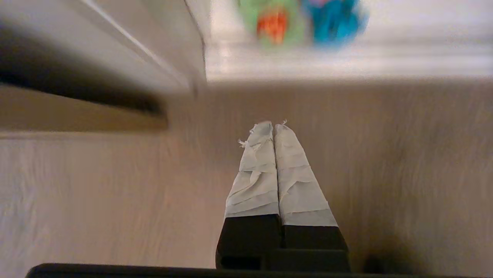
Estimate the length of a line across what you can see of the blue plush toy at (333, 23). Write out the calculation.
Physical size ≈ 12.0 cm
Edges: (312, 23), (365, 23)
Apparent size = 365 − 312 = 53 px
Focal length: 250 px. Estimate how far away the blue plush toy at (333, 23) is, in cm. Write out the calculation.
Distance from the camera = focal length × physical size / apparent size = 250 × 12.0 / 53 = 56.6 cm
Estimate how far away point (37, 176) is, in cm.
70.1
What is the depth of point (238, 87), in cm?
69.6
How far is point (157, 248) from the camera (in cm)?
71.0
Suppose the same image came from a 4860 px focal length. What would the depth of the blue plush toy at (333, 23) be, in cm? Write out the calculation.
Distance from the camera = focal length × physical size / apparent size = 4860 × 12.0 / 53 = 1100.4 cm
